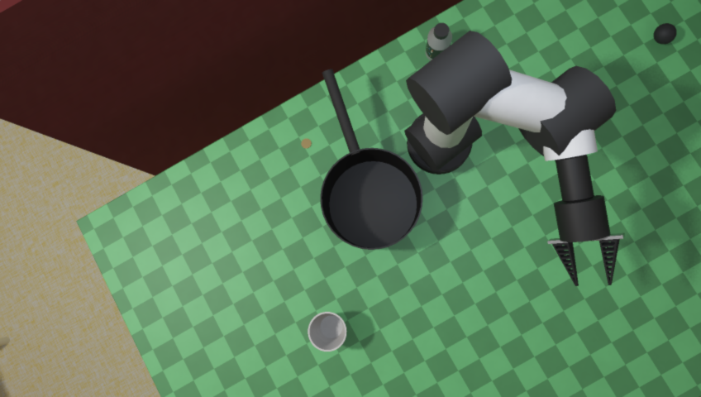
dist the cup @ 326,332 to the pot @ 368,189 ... 31.4 centimeters
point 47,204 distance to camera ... 205.4 centimeters
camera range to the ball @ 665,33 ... 110.5 centimeters
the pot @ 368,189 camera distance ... 114.6 centimeters
